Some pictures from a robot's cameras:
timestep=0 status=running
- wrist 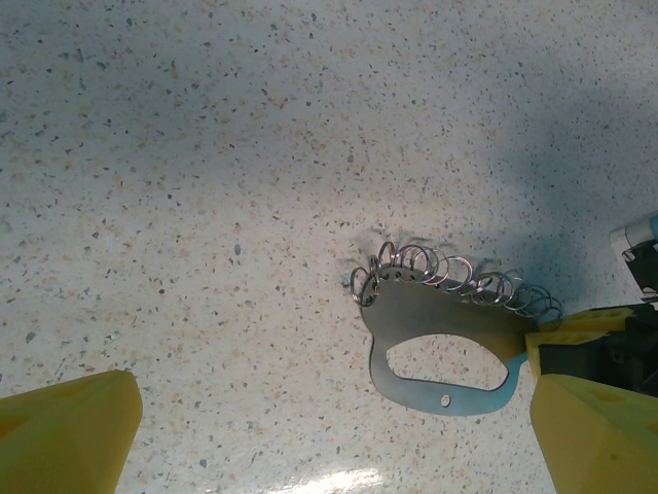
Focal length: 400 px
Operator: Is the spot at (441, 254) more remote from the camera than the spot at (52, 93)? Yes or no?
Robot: yes
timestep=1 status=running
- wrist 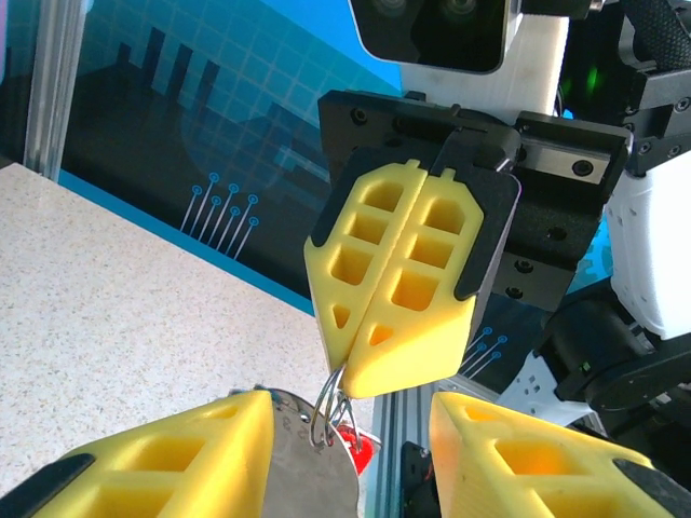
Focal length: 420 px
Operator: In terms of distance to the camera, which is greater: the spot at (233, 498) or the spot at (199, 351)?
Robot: spot at (199, 351)
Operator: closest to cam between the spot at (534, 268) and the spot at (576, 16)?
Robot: spot at (576, 16)
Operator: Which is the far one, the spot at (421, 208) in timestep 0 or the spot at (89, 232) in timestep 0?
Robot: spot at (421, 208) in timestep 0
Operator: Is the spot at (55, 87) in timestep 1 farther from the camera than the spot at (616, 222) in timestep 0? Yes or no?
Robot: yes
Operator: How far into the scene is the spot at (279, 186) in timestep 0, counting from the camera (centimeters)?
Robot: 21.7
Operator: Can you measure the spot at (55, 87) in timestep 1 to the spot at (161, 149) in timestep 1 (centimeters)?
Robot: 17.0
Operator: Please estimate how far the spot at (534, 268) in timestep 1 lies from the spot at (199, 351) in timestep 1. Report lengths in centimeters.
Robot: 55.0
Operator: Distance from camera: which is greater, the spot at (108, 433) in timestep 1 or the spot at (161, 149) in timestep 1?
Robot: spot at (161, 149) in timestep 1
